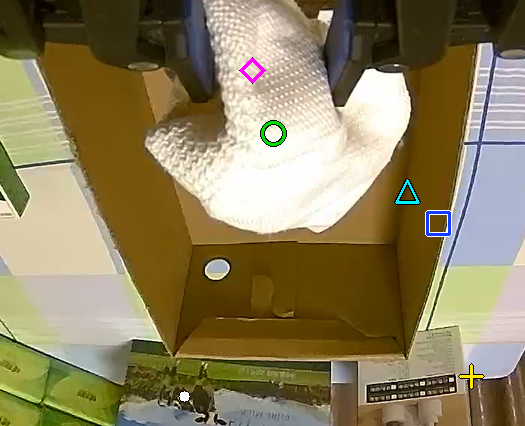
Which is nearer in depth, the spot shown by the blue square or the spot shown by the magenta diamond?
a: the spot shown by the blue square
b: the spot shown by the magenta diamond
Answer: b
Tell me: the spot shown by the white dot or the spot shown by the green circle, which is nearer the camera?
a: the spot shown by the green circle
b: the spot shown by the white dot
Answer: a
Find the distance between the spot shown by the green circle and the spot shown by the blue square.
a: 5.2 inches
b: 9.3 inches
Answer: b
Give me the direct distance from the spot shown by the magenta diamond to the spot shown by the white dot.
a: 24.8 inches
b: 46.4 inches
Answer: a
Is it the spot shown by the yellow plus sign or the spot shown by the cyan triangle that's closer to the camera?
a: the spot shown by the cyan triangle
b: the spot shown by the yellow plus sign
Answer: a
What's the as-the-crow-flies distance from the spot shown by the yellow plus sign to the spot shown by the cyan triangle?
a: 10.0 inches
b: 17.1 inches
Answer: b
